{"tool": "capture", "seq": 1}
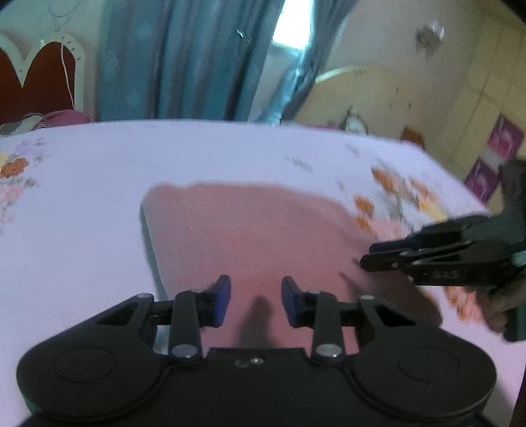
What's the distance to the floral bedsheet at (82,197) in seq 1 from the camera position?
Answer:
24.0 centimetres
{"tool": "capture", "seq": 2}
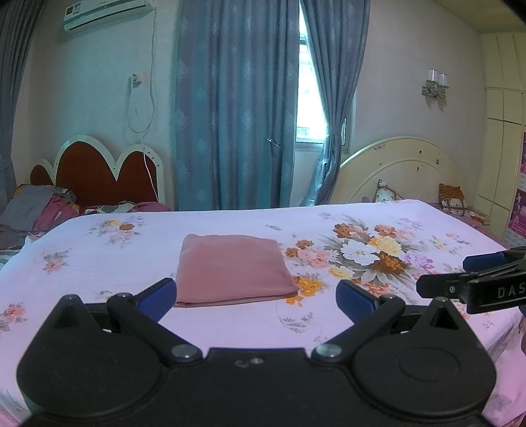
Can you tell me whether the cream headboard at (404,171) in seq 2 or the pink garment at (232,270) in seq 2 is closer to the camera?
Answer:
the pink garment
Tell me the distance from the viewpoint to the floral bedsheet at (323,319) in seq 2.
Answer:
41.7 centimetres
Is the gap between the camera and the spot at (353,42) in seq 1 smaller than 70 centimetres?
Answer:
no
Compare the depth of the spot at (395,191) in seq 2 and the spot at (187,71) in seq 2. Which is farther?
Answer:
the spot at (395,191) in seq 2
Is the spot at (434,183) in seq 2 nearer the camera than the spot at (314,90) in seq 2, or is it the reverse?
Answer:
the spot at (314,90) in seq 2
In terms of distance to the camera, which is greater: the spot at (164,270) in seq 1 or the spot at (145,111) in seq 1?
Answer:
the spot at (145,111) in seq 1
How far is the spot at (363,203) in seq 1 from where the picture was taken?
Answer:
40.5 centimetres
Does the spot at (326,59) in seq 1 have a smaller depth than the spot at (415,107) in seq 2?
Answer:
yes
